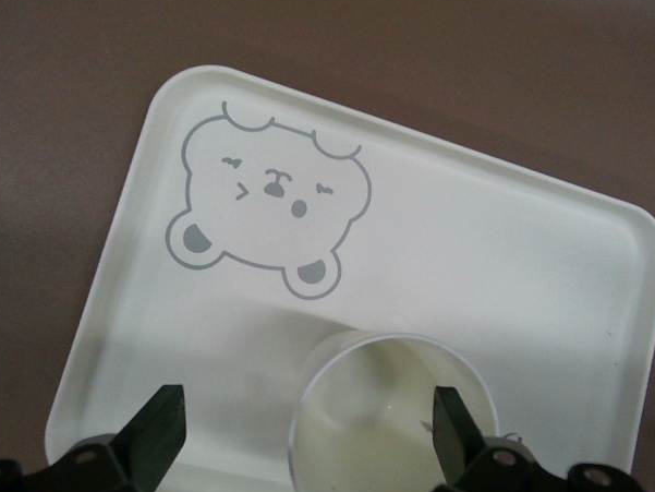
<question>For the log: distance between the tray at x=506, y=255 and the upright white cup at x=392, y=420? Give it in centimetres. Tell me briefly.</question>
<answer>I get 11.4 cm.</answer>
<question>Verify: the surface at x=5, y=388 has smaller depth from the camera than the surface at x=559, y=297.</question>
<answer>Yes.</answer>
<question>What's the distance from my viewpoint to the tray at x=506, y=255? Give it in centimetres. Tell me briefly.</question>
<answer>Looks like 24.4 cm.</answer>
<question>Estimate how far from the lens the upright white cup at x=392, y=420 is. Give it in centimetres. Tell me briefly.</question>
<answer>Close to 22.1 cm.</answer>
<question>What distance separates the surface at x=88, y=114 from the camera? Give it in centimetres. Tell me briefly.</question>
<answer>Estimated at 22.1 cm.</answer>
